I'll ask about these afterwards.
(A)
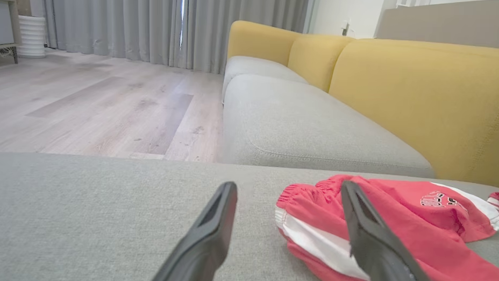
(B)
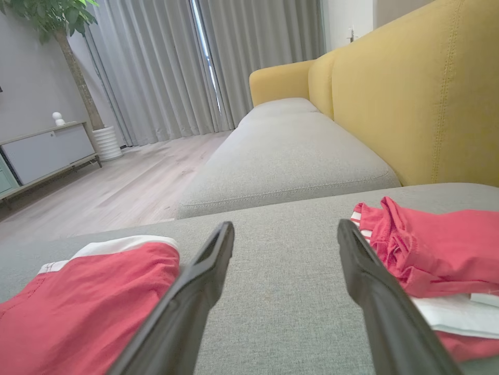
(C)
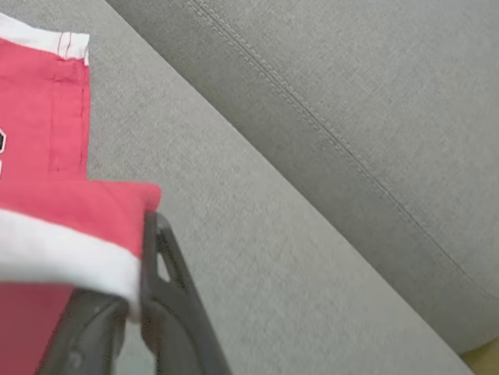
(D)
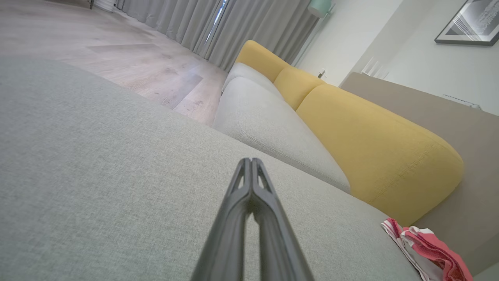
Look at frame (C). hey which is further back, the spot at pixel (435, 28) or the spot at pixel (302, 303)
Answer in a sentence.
The spot at pixel (435, 28) is deeper.
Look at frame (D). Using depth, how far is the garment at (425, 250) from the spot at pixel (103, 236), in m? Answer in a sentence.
That's roughly 0.5 metres.
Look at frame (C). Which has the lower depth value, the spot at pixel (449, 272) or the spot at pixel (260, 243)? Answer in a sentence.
Pretty sure it's the spot at pixel (260, 243).
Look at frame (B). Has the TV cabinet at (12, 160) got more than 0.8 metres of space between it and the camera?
yep
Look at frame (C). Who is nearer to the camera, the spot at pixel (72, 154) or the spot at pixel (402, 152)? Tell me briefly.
Should be the spot at pixel (72, 154).
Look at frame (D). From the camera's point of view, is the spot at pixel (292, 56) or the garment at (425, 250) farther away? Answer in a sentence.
I'd go with the spot at pixel (292, 56).
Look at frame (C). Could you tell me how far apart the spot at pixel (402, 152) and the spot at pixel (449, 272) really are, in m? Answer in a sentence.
The distance is about 0.1 metres.
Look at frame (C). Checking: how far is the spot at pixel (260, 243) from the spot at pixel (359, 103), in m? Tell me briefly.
0.2 metres
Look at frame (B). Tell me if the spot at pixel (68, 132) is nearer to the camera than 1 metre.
nope
